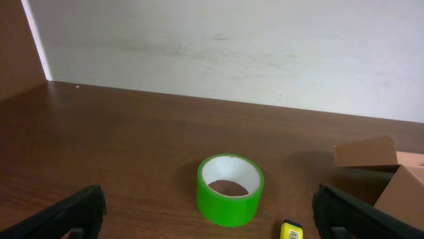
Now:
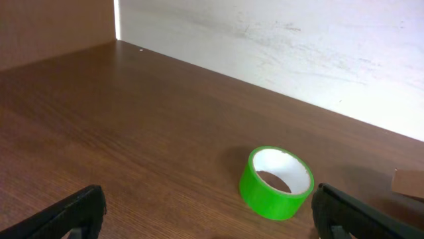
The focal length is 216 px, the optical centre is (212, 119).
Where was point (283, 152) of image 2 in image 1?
[232, 156]
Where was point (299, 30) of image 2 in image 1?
[227, 39]
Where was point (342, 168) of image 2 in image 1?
[293, 157]
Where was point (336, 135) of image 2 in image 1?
[283, 128]
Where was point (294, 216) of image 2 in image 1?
[254, 217]
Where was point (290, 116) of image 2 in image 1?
[238, 120]
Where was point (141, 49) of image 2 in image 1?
[77, 85]
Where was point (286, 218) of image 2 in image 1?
[247, 221]
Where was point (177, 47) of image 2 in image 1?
[115, 76]
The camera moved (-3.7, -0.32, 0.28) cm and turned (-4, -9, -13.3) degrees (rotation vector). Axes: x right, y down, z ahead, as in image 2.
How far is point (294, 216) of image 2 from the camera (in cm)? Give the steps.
Same point in image 1: (254, 217)
Lens distortion: small
Without the rotation = (254, 217) rotated by (4, 9, 13.3) degrees = (266, 213)
Shift in x = 266 - 294 = -28 px
Pixels from centre = 266 - 212 = 54 px
Depth = (focal length * move right - pixels from centre * move ahead) / shift = (216 * (-3.7) - 54 * 0.28) / (-28) = (-799.2 - 15.12) / (-28) = -814.32 / (-28) = 29.1 cm
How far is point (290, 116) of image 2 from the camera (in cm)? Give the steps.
Same point in image 1: (238, 120)
Lens distortion: small
Without the rotation = (238, 120) rotated by (4, 9, 13.3) degrees = (274, 115)
Shift in x = 274 - 290 = -16 px
Pixels from centre = 274 - 212 = 62 px
Depth = (focal length * move right - pixels from centre * move ahead) / shift = (216 * (-3.7) - 62 * 0.28) / (-16) = (-799.2 - 17.36) / (-16) = -816.56 / (-16) = 51.0 cm
